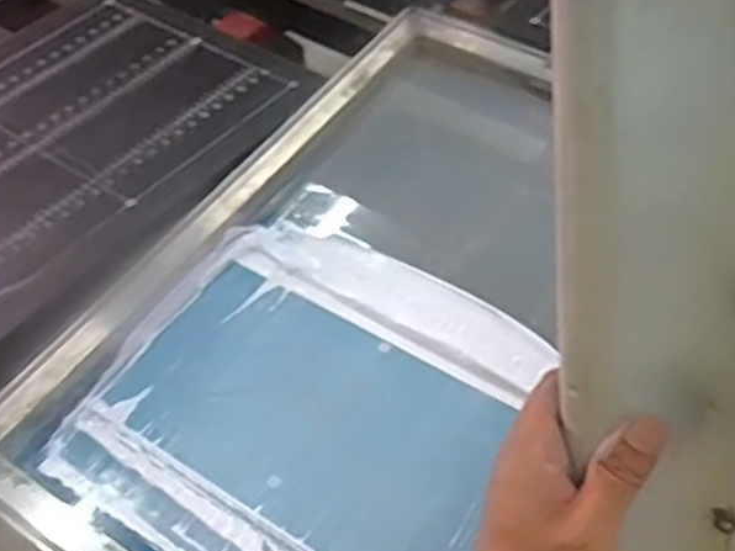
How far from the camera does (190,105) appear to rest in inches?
39.80

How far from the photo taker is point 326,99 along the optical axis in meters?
0.907

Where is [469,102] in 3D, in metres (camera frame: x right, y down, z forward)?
(0.106, -0.177, 0.931)

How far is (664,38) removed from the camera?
293 mm

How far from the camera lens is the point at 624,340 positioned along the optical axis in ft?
1.123

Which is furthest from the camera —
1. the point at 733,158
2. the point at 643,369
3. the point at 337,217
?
the point at 337,217

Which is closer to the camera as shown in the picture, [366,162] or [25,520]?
[25,520]

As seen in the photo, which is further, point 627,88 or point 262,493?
point 262,493

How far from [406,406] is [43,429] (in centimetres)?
29.5

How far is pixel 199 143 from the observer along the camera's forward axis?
975mm

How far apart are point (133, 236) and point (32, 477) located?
0.949 ft

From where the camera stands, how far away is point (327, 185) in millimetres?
877

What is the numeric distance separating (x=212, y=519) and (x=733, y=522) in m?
0.418

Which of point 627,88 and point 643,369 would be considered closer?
point 627,88

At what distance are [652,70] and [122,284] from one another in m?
0.592

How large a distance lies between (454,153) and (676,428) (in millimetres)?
593

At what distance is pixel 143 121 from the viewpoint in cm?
99.8

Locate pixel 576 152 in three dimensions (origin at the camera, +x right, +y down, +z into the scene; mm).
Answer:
(75, -44, 319)

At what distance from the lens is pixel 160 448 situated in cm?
71.0

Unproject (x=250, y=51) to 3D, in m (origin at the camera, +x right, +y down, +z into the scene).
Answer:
(-0.136, -0.263, 1.075)

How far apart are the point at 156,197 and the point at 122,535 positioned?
1.285 ft

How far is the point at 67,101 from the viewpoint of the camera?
1031 mm

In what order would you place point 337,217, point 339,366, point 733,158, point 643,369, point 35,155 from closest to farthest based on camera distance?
1. point 733,158
2. point 643,369
3. point 339,366
4. point 337,217
5. point 35,155
